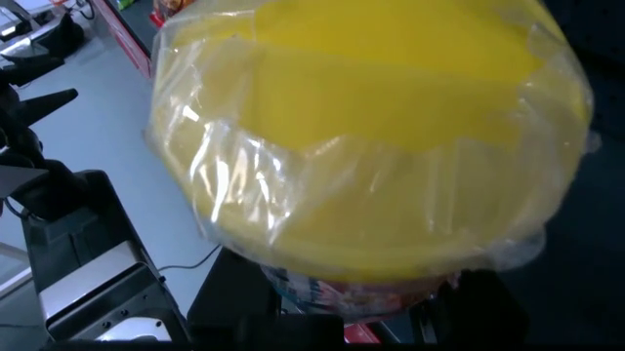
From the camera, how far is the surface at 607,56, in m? 0.276 m
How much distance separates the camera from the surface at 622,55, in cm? 26.9 cm
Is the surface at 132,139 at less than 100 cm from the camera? no
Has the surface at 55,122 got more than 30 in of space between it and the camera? yes
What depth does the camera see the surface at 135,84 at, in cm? 196.2 cm
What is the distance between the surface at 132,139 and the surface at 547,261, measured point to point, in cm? 187.0 cm
